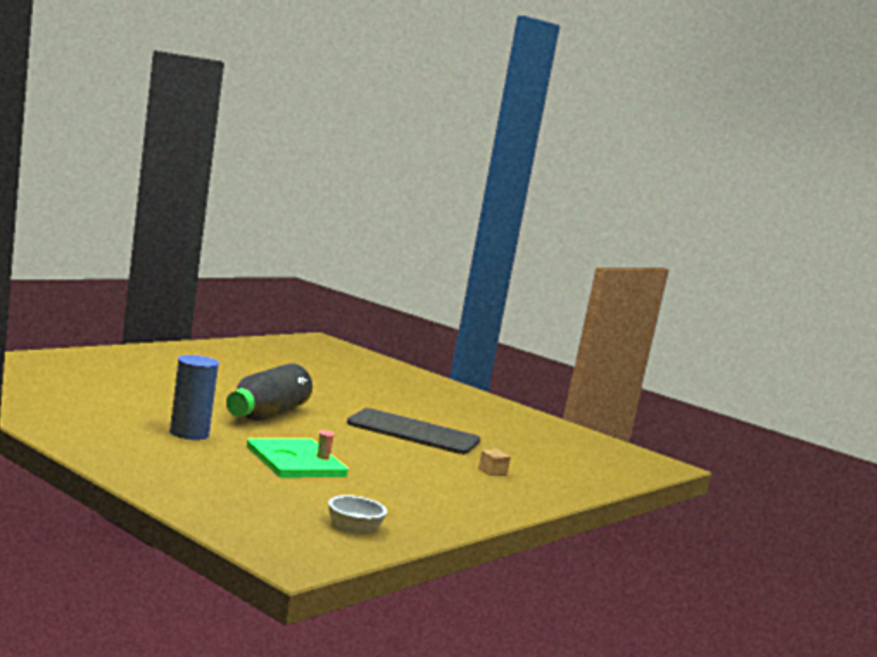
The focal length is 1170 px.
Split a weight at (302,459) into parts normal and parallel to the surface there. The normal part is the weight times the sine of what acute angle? about 89°
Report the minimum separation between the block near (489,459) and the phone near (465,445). about 2 in
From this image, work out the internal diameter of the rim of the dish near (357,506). about 2 in
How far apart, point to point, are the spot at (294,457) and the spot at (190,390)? about 5 in
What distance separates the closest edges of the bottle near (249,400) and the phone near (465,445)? about 2 in
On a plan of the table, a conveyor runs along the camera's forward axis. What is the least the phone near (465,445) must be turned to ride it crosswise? about 16°
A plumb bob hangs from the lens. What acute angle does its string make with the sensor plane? about 11°
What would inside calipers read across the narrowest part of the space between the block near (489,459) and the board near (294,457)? about 7 in
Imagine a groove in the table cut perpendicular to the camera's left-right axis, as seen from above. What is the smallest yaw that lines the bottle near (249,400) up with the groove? about 19°
